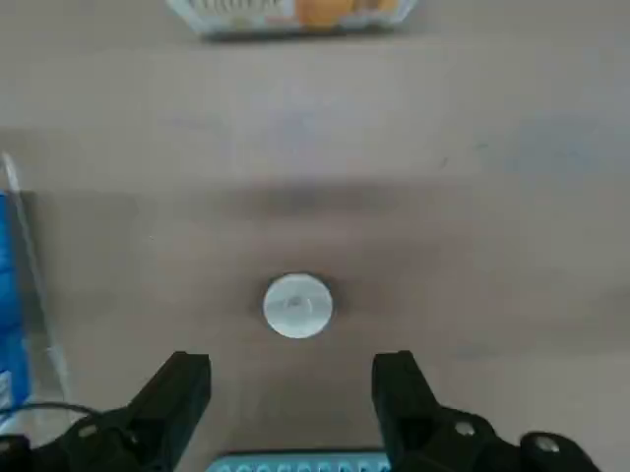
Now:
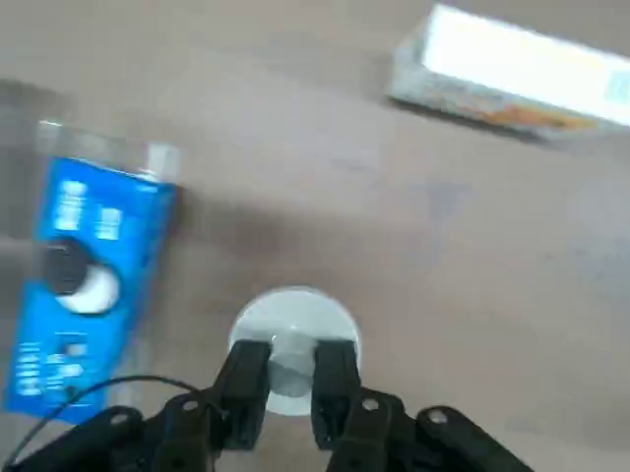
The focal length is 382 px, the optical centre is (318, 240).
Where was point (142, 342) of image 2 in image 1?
[50, 349]
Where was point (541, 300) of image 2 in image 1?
[447, 211]
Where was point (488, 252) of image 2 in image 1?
[367, 173]
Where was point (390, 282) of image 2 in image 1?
[269, 233]
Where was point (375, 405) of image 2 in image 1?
on the gripper
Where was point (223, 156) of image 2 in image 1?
[56, 150]
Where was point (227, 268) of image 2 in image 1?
[102, 260]
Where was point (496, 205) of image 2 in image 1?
[359, 119]
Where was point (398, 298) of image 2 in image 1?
[283, 247]
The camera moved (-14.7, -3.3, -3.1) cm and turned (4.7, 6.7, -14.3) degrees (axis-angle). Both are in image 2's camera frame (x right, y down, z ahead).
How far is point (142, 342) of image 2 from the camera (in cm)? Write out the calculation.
In image 1: (50, 349)
Lens distortion: small
Corrected for the turn = (50, 349) rotated by (-4.7, -6.7, 14.3) degrees = (-56, 311)
Disparity in x = -56 - 142 = -198 px
Pixels from centre = -56 - 318 = -374 px
Depth = (focal length · move right - pixels from centre · move ahead) / disparity = (382 · (-14.7) - (-374) · (-3.1)) / (-198) = (-5615.4 - 1159.4) / (-198) = -6774.8 / (-198) = 34.2 cm
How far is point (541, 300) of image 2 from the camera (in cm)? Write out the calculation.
In image 1: (447, 211)
Lens distortion: small
Corrected for the turn = (447, 211) rotated by (-4.7, -6.7, 14.3) degrees = (399, 269)
Disparity in x = 399 - 541 = -142 px
Pixels from centre = 399 - 318 = 81 px
Depth = (focal length · move right - pixels from centre · move ahead) / disparity = (382 · (-14.7) - 81 · (-3.1)) / (-142) = (-5615.4 - (-251.1)) / (-142) = -5364.3 / (-142) = 37.8 cm
